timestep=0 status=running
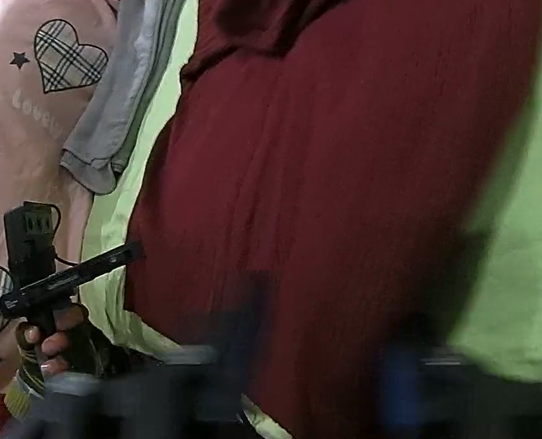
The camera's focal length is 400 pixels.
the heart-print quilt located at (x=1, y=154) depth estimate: 0.649 metres
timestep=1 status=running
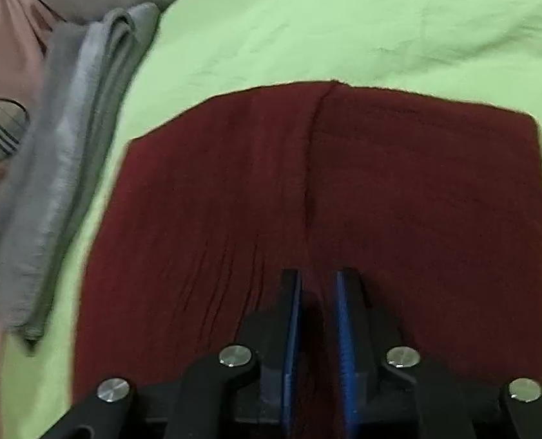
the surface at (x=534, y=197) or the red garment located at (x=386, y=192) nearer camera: The surface at (x=534, y=197)
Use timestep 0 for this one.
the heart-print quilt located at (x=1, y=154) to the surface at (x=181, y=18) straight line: 0.454 metres
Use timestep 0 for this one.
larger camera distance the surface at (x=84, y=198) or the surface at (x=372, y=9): The surface at (x=84, y=198)
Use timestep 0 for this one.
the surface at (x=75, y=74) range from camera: 0.806 metres
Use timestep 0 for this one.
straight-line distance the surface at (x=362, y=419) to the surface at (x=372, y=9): 0.188 metres
